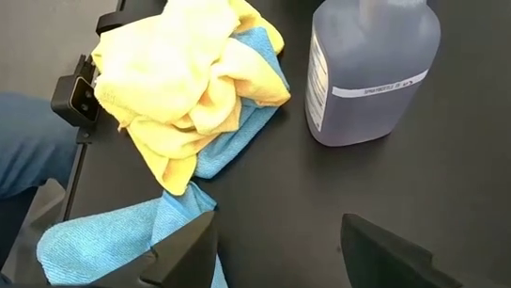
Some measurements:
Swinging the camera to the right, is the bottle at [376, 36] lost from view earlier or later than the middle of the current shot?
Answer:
later
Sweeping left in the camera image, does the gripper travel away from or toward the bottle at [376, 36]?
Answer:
away from
